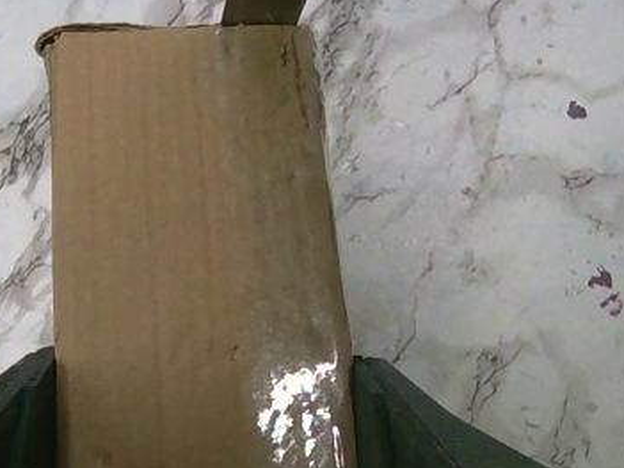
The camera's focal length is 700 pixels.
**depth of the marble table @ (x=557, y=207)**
12.6 in

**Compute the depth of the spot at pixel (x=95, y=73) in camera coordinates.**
5.9 in

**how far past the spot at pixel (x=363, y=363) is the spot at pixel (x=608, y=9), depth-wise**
8.2 in

